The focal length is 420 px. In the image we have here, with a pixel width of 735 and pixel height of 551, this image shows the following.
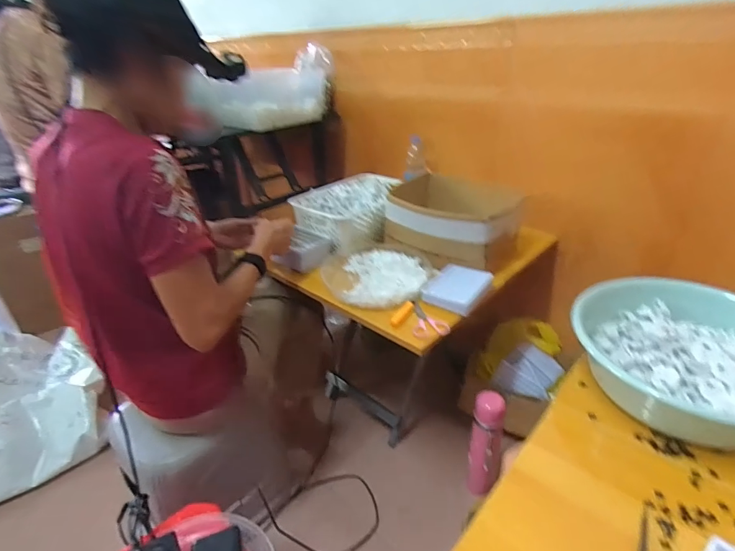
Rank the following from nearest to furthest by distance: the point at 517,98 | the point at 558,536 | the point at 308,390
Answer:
1. the point at 558,536
2. the point at 517,98
3. the point at 308,390

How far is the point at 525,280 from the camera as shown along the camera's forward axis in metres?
1.245

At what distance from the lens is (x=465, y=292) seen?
803mm

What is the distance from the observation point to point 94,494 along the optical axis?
1280 millimetres

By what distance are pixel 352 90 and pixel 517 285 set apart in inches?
30.56

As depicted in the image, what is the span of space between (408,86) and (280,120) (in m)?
0.370

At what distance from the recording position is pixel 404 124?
1214mm

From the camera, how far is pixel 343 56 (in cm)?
124.9

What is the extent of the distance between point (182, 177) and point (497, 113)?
2.525 ft

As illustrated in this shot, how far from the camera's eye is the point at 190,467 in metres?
0.805

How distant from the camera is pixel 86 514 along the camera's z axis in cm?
125.7

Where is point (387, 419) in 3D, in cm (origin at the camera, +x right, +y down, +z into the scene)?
(5.5, 38.2, 110.5)

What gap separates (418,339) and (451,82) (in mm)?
712

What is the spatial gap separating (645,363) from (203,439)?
78.2cm

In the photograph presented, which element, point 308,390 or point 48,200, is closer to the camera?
point 48,200

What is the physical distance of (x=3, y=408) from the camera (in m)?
1.056

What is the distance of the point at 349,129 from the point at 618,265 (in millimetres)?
888

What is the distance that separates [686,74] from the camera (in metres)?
0.756

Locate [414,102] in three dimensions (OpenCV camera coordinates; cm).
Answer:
(13.3, -48.7, 116.6)

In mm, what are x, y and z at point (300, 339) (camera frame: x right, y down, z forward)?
(-164, 160, 1044)

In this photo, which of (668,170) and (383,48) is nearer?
(668,170)

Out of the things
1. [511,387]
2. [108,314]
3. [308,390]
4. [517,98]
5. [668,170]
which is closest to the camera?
[108,314]

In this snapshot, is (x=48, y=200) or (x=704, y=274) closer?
(x=48, y=200)
